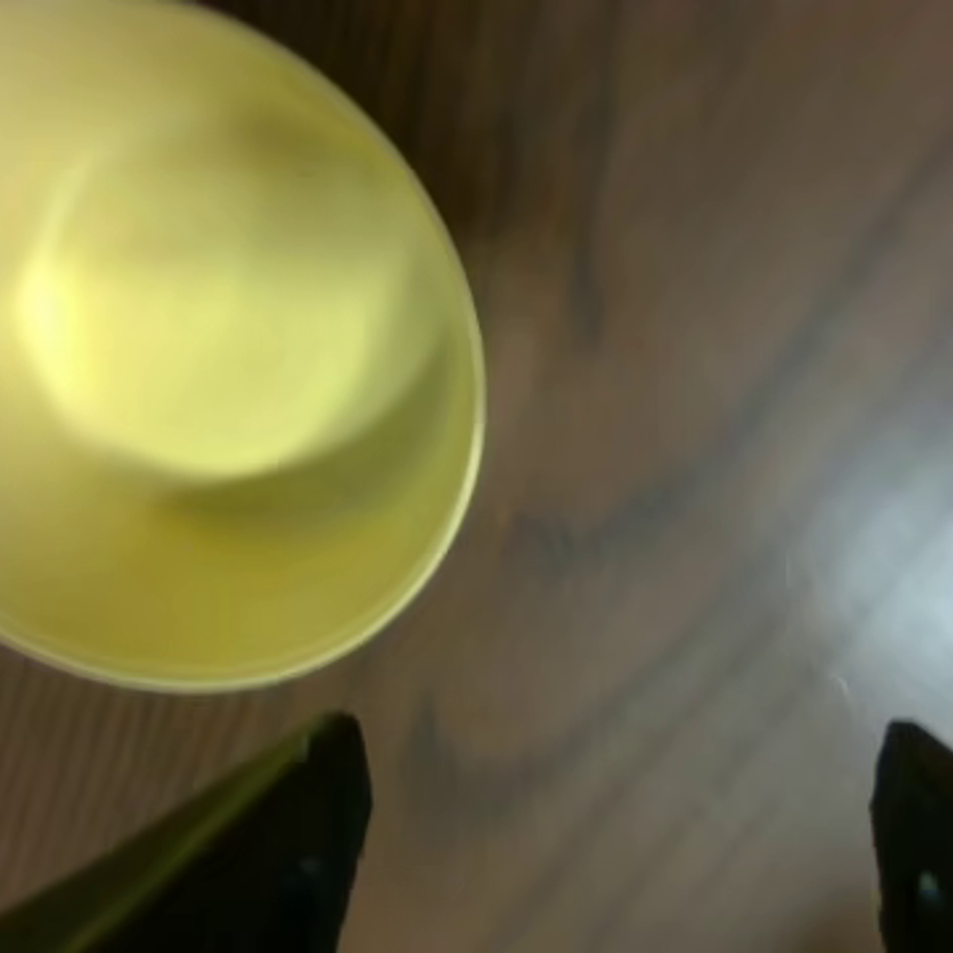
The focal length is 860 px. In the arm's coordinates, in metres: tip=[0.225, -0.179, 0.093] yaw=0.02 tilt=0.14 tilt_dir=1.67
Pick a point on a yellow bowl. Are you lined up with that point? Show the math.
Yellow bowl: pixel (131, 334)
Spot straight below the gripper: (616, 492)
Offset right in the image ≈ -0.106 m
Offset up in the image ≈ 0.035 m
Image right, in the arm's axes = (cos(yaw), sin(yaw)) = (cos(0.02), sin(0.02)) = (1.000, 0.020)
Image up, in the arm's axes = (-sin(yaw), cos(yaw)) = (-0.020, 1.000)
Move = offset right * image right + offset up * image up = -0.106 * (1.000, 0.020) + 0.035 * (-0.020, 1.000) = (-0.107, 0.033) m
New position = tip + move = (0.225, -0.179) + (-0.107, 0.033) = (0.118, -0.146) m
Length of the move = sqrt((-0.107)^2 + 0.033^2) = 0.112 m
Lined up (within 0.02 m)? 0.112 >= 0.02, so no
